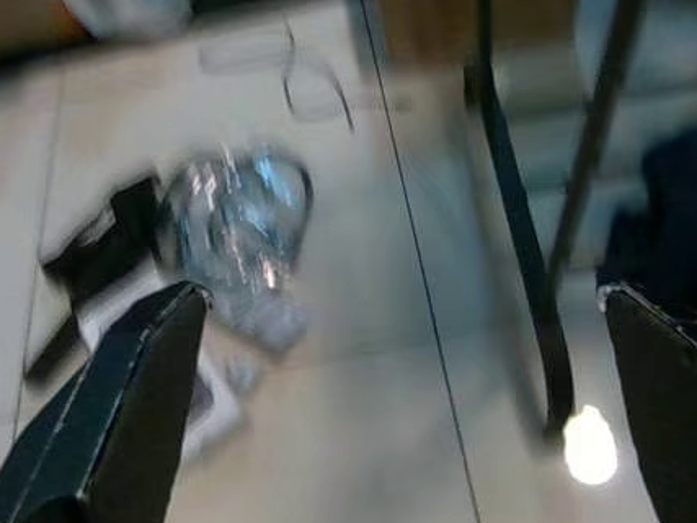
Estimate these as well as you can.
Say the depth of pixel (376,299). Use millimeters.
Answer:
888 mm from the camera.
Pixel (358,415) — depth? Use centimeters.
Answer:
I'd say 82.8 cm.
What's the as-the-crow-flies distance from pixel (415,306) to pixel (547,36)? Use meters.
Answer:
I get 0.474 m.
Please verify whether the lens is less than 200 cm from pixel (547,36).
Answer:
Yes
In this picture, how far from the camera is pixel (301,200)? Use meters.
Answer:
It's 0.970 m away.
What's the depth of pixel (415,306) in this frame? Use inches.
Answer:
It's 34.4 in away.
